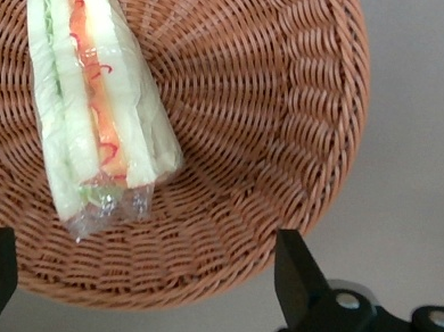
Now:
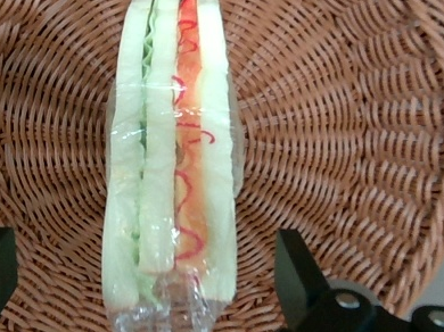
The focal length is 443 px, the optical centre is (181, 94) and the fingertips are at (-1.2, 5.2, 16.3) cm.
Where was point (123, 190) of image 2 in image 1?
[51, 133]
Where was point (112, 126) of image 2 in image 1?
[34, 90]
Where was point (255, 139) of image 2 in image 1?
[189, 77]
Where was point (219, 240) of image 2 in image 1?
[129, 141]
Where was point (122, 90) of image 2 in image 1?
[35, 61]
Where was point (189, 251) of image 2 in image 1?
[108, 157]
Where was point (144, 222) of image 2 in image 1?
[71, 150]
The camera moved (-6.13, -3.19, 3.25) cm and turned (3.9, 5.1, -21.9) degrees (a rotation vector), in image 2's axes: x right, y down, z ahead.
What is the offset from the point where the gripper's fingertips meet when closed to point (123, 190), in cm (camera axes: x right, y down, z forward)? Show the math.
In image 1: (51, 133)
Lens distortion: small
Corrected for the turn = (51, 133) rotated by (-3.9, -5.1, 21.9) degrees = (-4, 104)
Shift in x = -4 - 123 = -127 px
Pixels from centre = -4 - 181 = -185 px
Depth = (focal length * move right - pixels from centre * move ahead) / shift = (443 * (-6.13) - (-185) * 3.25) / (-127) = (-2715.59 - (-601.25)) / (-127) = -2114.34 / (-127) = 16.6 cm
Right of the camera = (x - centre x) * depth / focal length = (123 - 181) * 16.6 / 443 = -2.2 cm
Down from the camera = (y - centre y) * depth / focal length = (190 - 94) * 16.6 / 443 = 3.6 cm
From the fingertips = (right, down, depth) - fingertips = (-2.2, 3.6, 16.6) - (-1.2, 5.2, 16.3) = (-1.0, -1.6, 0.3) cm
If I closed now, would that point be between the fingertips? maybe
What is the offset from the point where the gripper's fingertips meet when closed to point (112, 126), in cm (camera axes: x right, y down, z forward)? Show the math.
In image 1: (34, 90)
Lens distortion: small
Corrected for the turn = (34, 90) rotated by (-3.9, -5.1, 21.9) degrees = (-3, 56)
Shift in x = -3 - 112 = -115 px
Pixels from centre = -3 - 181 = -184 px
Depth = (focal length * move right - pixels from centre * move ahead) / shift = (443 * (-6.13) - (-184) * 3.25) / (-115) = (-2715.59 - (-598)) / (-115) = -2117.59 / (-115) = 18.4 cm
Right of the camera = (x - centre x) * depth / focal length = (112 - 181) * 18.4 / 443 = -2.9 cm
Down from the camera = (y - centre y) * depth / focal length = (126 - 94) * 18.4 / 443 = 1.3 cm
From the fingertips = (right, down, depth) - fingertips = (-2.9, 1.3, 18.4) - (-1.2, 5.2, 16.3) = (-1.7, -3.9, 2.1) cm
If I closed now, would that point be between the fingertips? no
